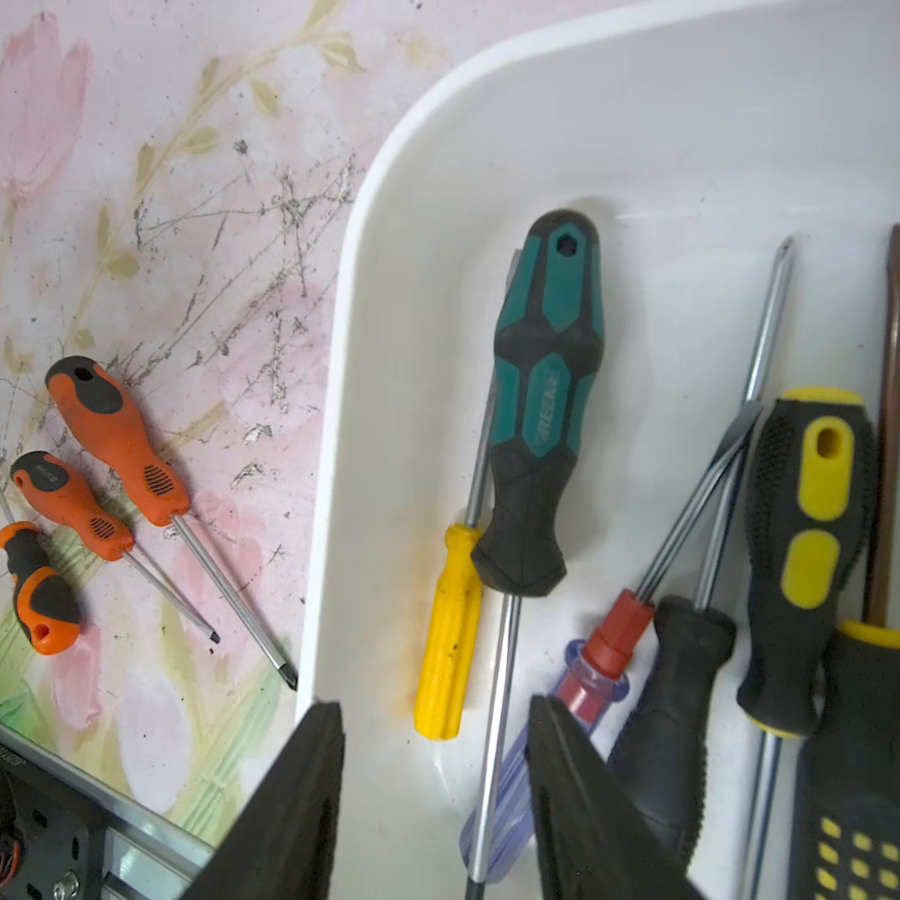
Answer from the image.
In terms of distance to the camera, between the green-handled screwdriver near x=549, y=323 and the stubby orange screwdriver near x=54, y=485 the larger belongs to the stubby orange screwdriver.
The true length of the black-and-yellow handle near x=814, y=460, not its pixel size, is 8.4 centimetres.
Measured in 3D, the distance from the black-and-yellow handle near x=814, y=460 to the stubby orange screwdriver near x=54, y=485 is 33.4 centimetres.
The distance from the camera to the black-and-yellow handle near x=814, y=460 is 12.2 centimetres.
